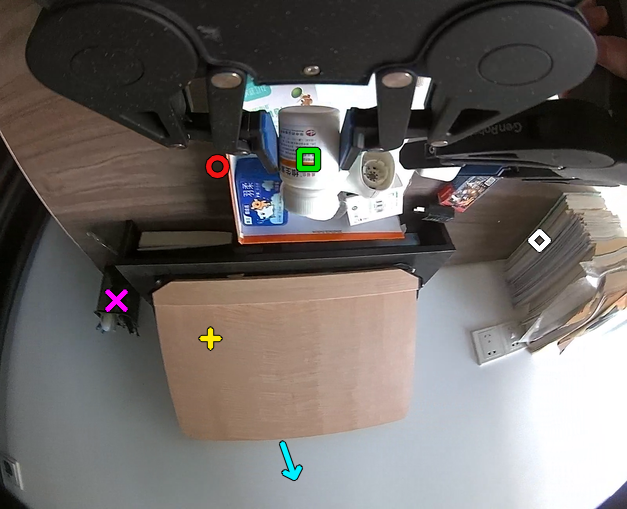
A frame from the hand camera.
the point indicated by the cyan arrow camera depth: 38.3 centimeters
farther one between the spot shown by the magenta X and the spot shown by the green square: The spot shown by the magenta X
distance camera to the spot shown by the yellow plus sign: 38.3 centimeters
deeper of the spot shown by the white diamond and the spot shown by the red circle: The spot shown by the white diamond
